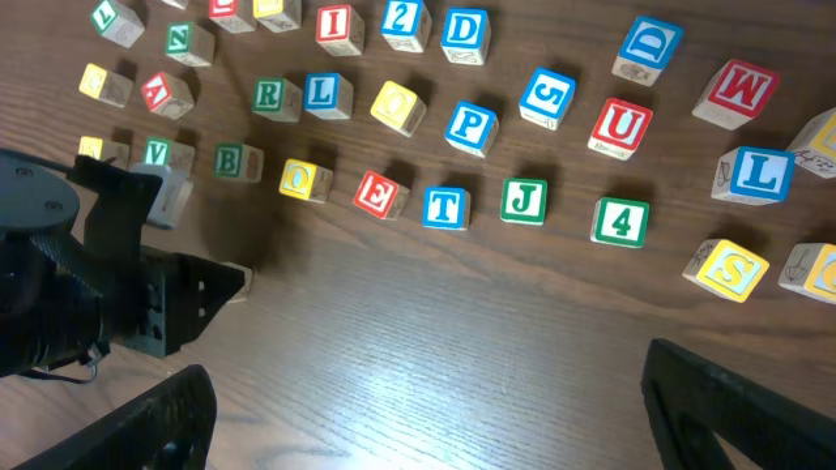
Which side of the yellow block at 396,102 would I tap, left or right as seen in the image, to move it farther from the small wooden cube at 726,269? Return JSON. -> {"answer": "right"}
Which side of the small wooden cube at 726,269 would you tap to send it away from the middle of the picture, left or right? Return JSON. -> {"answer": "left"}
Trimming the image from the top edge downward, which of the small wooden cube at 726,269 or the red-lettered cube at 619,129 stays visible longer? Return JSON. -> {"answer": "the small wooden cube"}
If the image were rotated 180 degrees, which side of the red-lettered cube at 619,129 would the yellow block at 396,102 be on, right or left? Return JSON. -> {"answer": "right"}
